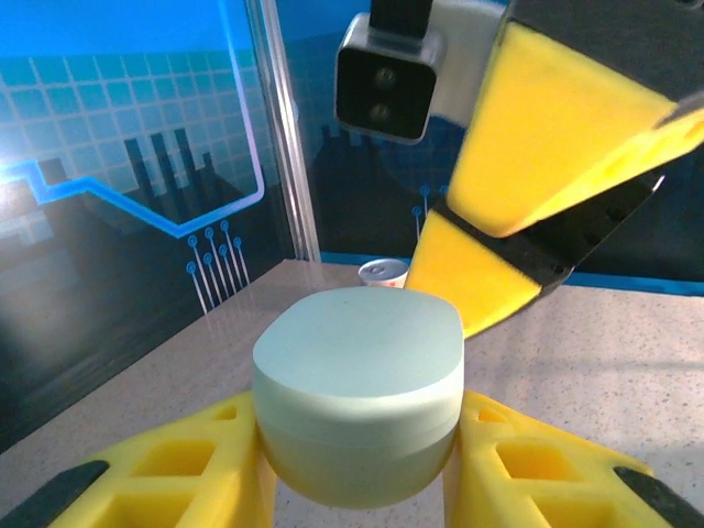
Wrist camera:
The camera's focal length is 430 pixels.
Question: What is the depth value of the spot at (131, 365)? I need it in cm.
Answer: It's about 60.5 centimetres away.

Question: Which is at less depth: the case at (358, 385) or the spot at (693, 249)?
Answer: I'd say the case at (358, 385).

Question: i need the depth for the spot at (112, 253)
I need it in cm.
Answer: 57.6 centimetres from the camera.

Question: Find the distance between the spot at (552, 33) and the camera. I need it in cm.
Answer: Its depth is about 8.1 centimetres.

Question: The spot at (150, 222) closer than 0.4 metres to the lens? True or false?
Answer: False

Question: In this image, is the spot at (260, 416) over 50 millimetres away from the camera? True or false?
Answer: True

